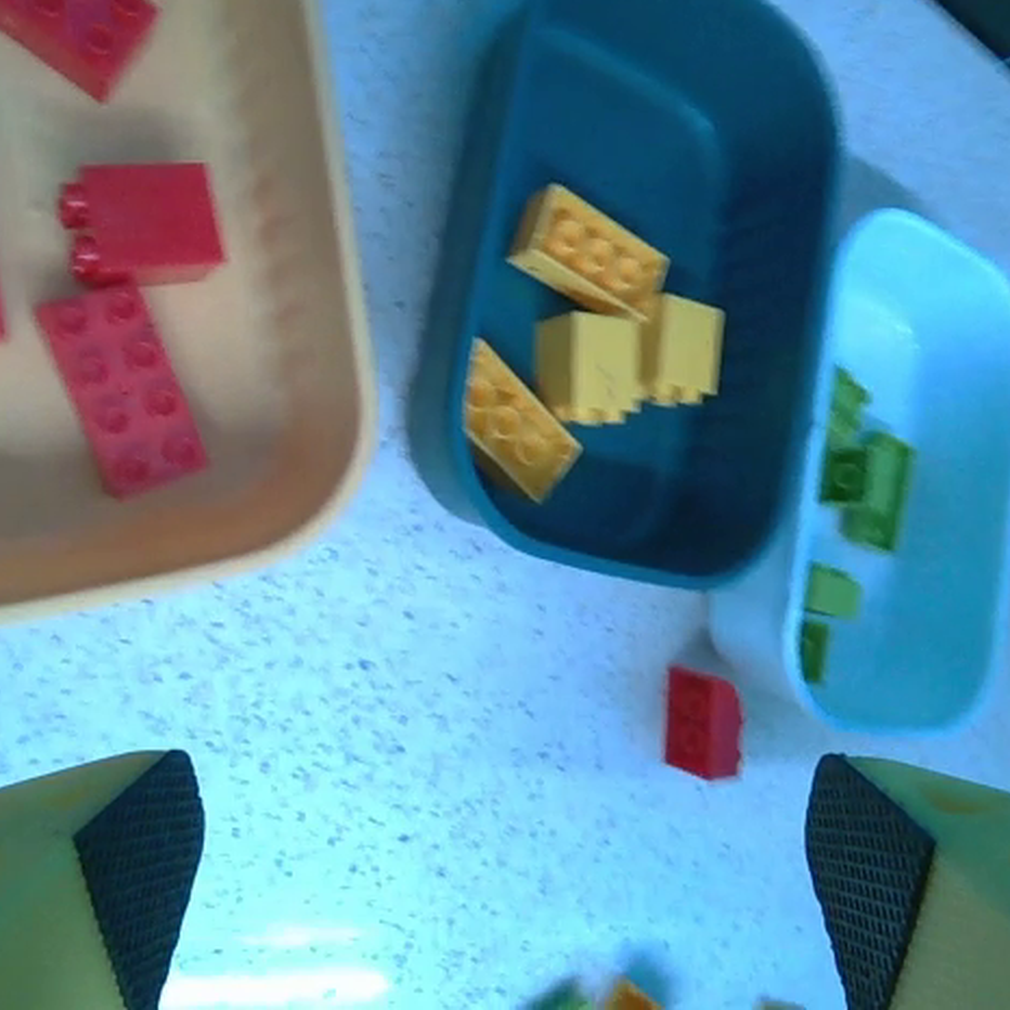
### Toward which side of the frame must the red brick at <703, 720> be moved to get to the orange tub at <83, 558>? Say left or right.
left

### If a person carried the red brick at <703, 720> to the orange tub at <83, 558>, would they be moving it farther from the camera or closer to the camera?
closer

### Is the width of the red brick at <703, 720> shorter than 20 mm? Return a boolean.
false

